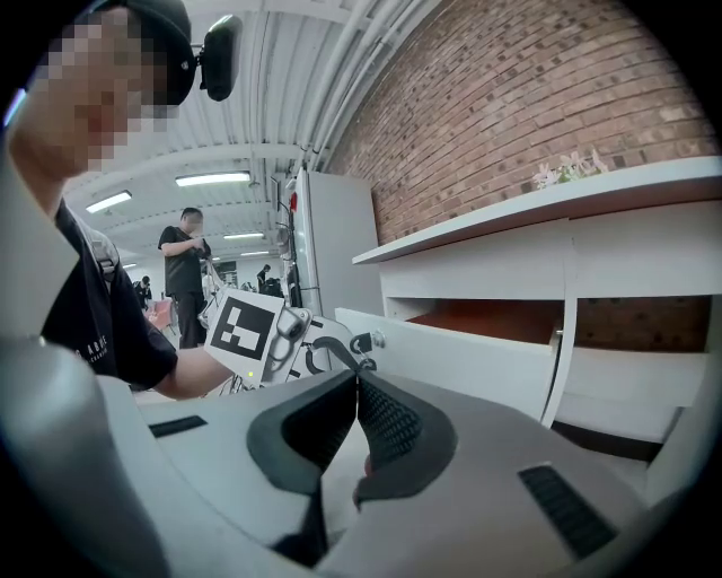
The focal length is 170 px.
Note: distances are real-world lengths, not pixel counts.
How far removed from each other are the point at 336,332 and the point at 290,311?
66 millimetres

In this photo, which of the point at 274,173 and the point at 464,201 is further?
the point at 274,173

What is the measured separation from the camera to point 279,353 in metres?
0.171

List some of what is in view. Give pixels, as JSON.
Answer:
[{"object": "person", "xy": [186, 271]}, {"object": "brick wall", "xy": [509, 90]}]

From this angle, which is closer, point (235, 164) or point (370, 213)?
point (370, 213)

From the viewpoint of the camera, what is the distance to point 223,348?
13.3cm

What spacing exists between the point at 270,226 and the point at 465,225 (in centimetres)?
495.6

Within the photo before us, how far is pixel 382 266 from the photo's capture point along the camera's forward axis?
1.240 ft

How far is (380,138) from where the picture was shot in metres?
1.154

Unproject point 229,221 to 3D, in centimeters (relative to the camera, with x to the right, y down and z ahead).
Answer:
(-350.0, -176.4, 376.7)

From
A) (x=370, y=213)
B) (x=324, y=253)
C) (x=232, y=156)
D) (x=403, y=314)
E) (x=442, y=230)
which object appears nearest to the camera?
(x=442, y=230)

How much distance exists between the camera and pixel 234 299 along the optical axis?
0.493 ft

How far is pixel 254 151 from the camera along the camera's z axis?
1.957 metres

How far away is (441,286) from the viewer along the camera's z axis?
0.811ft

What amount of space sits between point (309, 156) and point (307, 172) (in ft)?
5.045

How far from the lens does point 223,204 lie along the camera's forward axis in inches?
133.21

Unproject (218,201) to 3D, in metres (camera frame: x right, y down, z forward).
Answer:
(-3.432, -2.085, 3.172)

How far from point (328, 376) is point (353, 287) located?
1.117 metres
